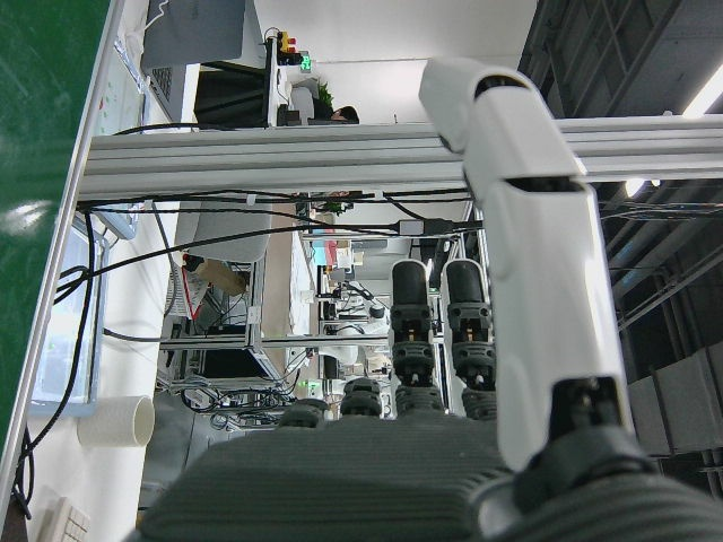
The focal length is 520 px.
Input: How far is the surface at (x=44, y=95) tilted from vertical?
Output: roughly 89 deg
